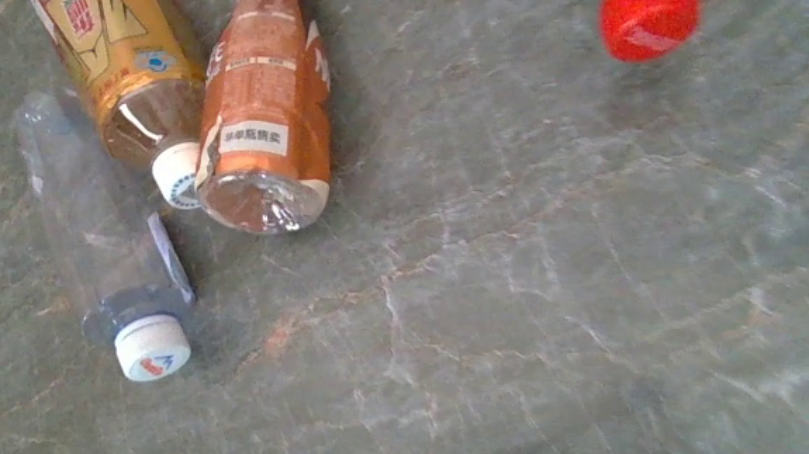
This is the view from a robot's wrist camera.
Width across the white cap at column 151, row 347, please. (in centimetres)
Roughly 3.2 cm
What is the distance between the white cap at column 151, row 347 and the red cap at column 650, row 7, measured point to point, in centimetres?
Roughly 23.6 cm
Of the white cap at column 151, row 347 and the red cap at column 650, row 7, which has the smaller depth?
The red cap
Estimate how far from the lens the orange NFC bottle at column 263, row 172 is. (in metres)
Roughly 0.215 m
